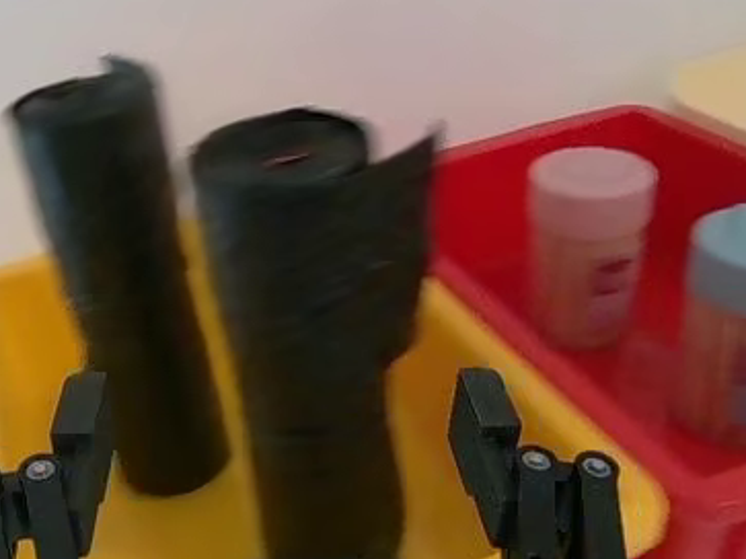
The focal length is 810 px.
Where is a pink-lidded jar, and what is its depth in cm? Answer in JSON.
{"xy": [592, 194], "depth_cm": 33.3}
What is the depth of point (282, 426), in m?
0.224
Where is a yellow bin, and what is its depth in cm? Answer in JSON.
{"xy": [21, 333], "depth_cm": 37.6}
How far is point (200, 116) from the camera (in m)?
0.441
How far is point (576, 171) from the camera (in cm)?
35.0
